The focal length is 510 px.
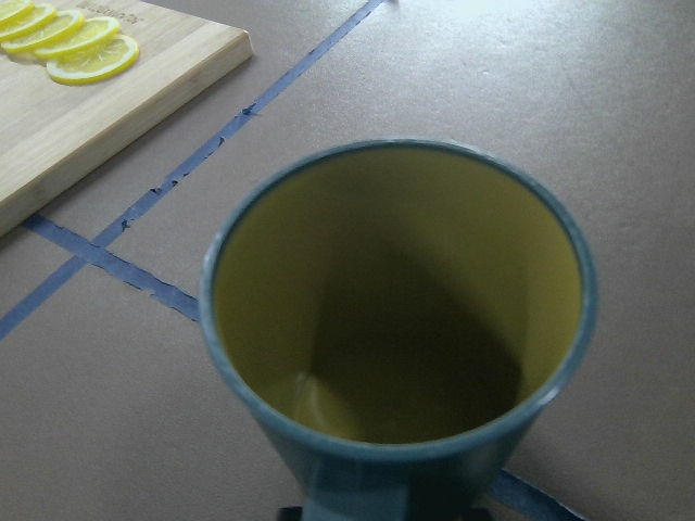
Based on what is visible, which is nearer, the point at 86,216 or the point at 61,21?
the point at 86,216

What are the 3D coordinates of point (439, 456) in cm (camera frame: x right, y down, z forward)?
(1.6, 3.3, 8.6)

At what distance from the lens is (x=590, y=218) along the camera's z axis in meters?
0.236

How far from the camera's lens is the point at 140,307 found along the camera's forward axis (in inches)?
8.80

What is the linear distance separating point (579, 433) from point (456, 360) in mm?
49

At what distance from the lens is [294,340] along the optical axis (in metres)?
0.165

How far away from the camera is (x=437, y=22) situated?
0.363 meters

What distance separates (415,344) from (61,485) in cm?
13.5

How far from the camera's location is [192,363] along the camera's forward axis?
0.205 metres

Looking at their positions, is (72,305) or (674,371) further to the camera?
(72,305)

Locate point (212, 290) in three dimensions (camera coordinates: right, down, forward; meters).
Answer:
(-0.030, 0.006, 0.111)

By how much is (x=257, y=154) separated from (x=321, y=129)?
1.60 inches

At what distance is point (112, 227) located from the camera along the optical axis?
256 mm

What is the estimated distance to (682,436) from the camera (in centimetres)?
17.1

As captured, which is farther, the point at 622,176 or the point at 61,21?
the point at 61,21

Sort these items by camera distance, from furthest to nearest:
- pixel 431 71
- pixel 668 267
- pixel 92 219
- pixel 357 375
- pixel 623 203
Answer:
pixel 431 71 > pixel 92 219 > pixel 623 203 > pixel 668 267 > pixel 357 375

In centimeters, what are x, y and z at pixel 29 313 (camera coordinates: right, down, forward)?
(-14.2, 2.2, 22.5)

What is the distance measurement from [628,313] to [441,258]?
3.98 inches

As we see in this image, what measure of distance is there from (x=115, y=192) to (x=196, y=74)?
0.323 ft

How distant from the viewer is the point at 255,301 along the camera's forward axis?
134mm

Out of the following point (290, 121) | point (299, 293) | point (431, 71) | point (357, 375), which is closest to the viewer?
point (299, 293)

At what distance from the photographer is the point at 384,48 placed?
1.135ft

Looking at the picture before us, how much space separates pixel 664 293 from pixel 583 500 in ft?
0.313
